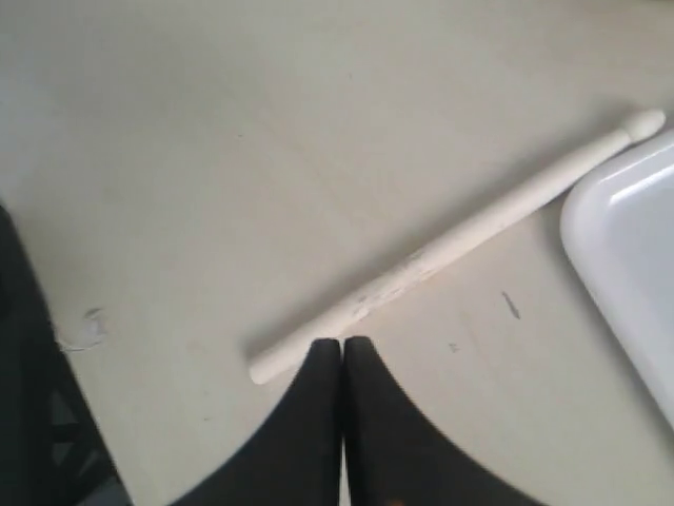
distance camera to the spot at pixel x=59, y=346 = 13.5 in
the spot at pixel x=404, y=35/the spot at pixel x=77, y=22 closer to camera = The spot at pixel x=404, y=35
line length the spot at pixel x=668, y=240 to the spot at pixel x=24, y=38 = 21.0 in
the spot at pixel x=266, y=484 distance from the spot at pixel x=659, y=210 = 8.8 in
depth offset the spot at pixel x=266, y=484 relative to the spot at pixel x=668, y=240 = -6.2 in
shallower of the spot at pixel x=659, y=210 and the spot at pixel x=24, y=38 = The spot at pixel x=659, y=210
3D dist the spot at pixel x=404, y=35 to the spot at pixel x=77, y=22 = 12.1 in
